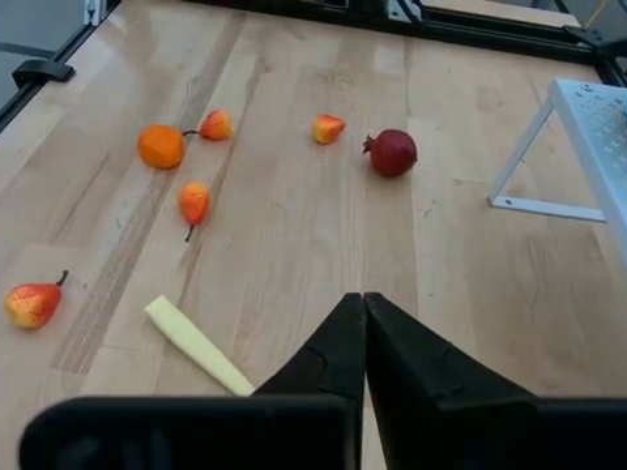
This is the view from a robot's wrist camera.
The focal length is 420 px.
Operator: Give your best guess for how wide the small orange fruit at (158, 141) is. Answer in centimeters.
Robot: 4.2 centimeters
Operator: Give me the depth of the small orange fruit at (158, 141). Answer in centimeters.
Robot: 40.1 centimeters
